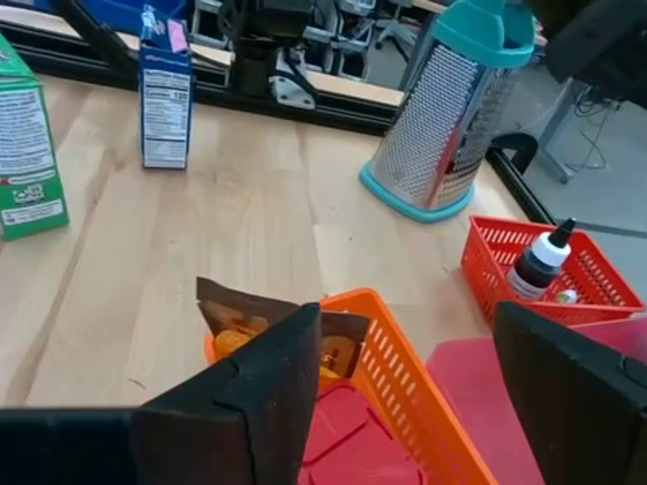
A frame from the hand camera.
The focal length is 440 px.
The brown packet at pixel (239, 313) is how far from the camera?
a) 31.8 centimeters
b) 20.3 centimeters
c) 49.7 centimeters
b

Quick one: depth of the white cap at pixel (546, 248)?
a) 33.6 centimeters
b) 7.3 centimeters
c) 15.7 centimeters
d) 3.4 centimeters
a

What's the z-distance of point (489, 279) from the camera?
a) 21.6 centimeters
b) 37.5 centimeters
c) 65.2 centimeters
b

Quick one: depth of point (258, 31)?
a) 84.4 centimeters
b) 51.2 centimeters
b

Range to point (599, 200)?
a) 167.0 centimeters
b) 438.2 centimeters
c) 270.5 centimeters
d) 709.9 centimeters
c

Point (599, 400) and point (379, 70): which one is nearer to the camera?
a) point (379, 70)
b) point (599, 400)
b

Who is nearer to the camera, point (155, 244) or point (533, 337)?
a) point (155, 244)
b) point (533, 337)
b

